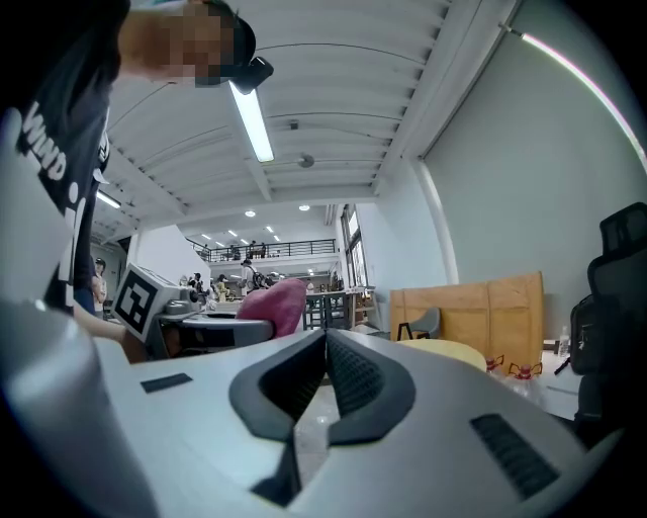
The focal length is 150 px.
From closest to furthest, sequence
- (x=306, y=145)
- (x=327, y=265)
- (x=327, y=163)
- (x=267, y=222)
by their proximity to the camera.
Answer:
(x=306, y=145) < (x=327, y=163) < (x=267, y=222) < (x=327, y=265)

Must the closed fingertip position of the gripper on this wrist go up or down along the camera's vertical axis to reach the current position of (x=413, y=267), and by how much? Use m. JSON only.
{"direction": "down", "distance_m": 0.124}

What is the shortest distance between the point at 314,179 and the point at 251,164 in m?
1.131

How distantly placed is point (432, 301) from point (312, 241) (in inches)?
129.51

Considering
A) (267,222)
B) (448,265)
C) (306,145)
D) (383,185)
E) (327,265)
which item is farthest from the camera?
(327,265)

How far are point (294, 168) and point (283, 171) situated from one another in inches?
7.51

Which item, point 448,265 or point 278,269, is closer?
point 448,265

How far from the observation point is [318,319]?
300.8 cm

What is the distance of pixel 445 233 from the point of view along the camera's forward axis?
4.500ft

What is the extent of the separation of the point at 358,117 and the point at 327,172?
3.470 ft

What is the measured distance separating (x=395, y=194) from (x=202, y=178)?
10.572 ft

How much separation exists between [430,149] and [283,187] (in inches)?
94.85

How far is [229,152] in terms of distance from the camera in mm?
1698

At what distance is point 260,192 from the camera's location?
8.782 feet

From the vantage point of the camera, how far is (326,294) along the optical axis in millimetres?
2867

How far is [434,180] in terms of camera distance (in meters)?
1.484

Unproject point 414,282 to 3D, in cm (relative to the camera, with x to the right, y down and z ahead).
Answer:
(121.8, 38.0, 182.8)

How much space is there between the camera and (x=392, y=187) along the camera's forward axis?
219.8 centimetres

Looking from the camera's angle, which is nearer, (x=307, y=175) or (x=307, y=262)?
(x=307, y=175)

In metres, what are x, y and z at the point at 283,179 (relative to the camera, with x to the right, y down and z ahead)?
(-0.699, -1.302, 2.436)

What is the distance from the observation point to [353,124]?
4.996ft

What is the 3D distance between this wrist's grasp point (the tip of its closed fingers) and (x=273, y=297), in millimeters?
91

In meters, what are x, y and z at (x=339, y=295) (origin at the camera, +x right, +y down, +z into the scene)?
(0.300, 0.810, 2.879)

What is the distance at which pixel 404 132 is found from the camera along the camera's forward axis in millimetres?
1427

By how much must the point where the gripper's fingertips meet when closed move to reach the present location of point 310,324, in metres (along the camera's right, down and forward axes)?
(-0.254, 1.360, 2.785)

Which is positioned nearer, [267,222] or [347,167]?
[347,167]

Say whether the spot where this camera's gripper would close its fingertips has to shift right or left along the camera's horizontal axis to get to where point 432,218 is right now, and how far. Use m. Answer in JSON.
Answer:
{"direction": "right", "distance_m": 1.195}
